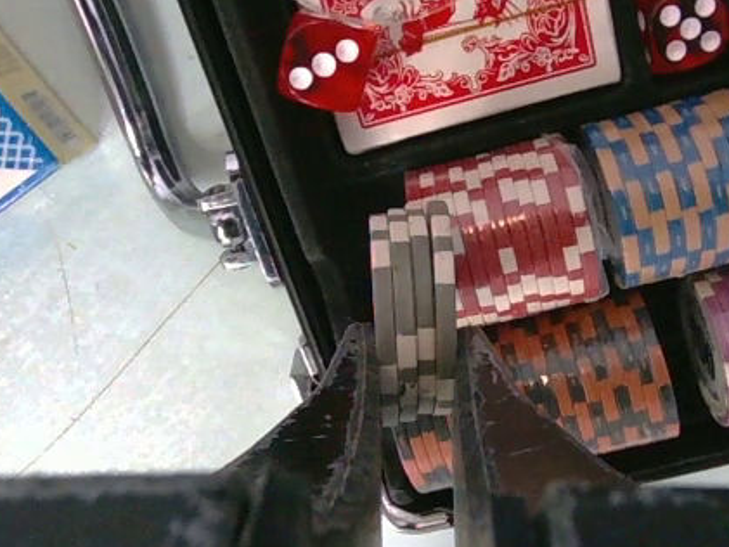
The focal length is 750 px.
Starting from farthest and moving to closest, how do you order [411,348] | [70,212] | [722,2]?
[70,212] > [722,2] > [411,348]

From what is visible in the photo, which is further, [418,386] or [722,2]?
[722,2]

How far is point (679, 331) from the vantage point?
0.608 feet

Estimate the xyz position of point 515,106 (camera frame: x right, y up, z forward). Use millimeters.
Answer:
(34, 38, 166)

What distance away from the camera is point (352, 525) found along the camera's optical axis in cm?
6.5

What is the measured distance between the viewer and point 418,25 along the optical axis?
0.159 metres

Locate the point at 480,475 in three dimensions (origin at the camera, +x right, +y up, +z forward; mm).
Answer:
(12, -21, 77)

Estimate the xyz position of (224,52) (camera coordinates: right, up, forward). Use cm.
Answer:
(-2.9, 4.6, 15.7)

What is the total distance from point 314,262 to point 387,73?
0.045 metres

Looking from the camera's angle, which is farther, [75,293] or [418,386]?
[75,293]

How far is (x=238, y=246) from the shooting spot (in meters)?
0.179

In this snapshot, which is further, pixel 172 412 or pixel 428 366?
pixel 172 412

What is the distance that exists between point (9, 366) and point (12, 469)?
39mm

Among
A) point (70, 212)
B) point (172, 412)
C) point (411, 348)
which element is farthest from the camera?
point (172, 412)

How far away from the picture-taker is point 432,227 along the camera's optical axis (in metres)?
0.129

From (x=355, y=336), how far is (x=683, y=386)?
99 millimetres

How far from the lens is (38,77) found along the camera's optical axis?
197 mm

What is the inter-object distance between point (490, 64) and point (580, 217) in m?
0.039

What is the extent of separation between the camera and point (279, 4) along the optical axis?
6.17 inches

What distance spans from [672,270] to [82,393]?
0.176 meters

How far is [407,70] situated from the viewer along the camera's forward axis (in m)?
0.164

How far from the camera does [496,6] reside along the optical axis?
0.157 metres

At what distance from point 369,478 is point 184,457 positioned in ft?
0.575
